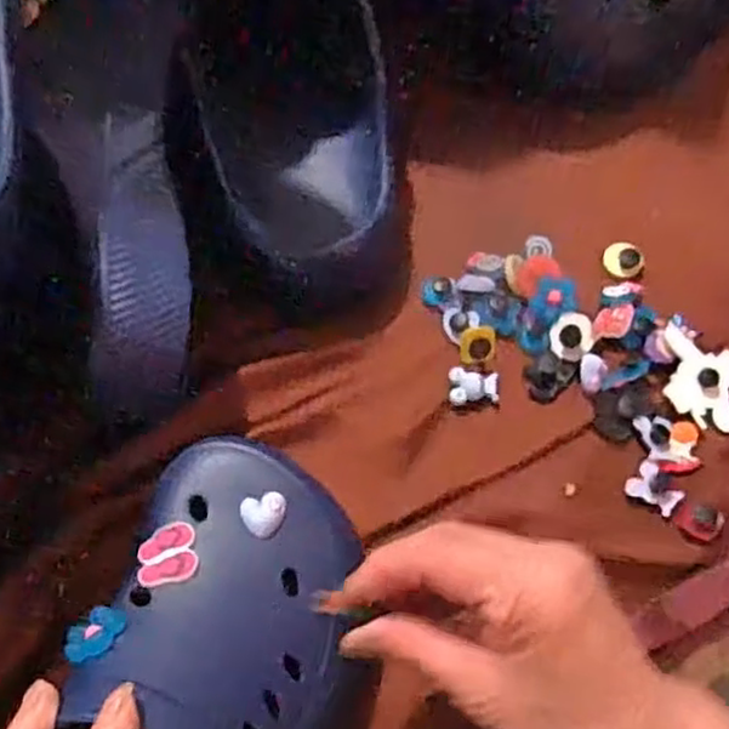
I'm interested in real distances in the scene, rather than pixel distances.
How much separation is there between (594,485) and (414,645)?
0.158 meters

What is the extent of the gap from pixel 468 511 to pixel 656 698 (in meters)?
0.147

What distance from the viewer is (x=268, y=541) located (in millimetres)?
335

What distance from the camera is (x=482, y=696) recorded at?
0.879 ft

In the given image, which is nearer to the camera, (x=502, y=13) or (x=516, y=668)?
(x=516, y=668)

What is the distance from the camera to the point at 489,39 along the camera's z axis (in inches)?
19.55

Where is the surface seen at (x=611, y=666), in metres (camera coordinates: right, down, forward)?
(0.081, 0.099, 0.257)

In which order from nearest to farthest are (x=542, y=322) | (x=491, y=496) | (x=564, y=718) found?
(x=564, y=718) < (x=491, y=496) < (x=542, y=322)

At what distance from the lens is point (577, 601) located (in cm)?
25.8

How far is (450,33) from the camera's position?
48.9 centimetres

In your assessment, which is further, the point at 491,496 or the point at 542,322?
the point at 542,322

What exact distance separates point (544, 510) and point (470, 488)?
0.037 m

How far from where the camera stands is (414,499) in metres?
0.400

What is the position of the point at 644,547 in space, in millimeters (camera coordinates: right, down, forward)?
(133, 88, 384)

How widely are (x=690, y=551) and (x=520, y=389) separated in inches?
4.52

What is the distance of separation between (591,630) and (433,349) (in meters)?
0.214

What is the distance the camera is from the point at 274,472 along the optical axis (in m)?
0.350

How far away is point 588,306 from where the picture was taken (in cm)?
44.5

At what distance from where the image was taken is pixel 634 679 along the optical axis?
0.856ft

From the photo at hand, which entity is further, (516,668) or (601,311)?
(601,311)

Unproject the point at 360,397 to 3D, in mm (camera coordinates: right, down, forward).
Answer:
(-2, 20, 430)

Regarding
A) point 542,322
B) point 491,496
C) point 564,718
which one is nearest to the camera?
point 564,718

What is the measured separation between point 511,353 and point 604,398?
0.052 metres
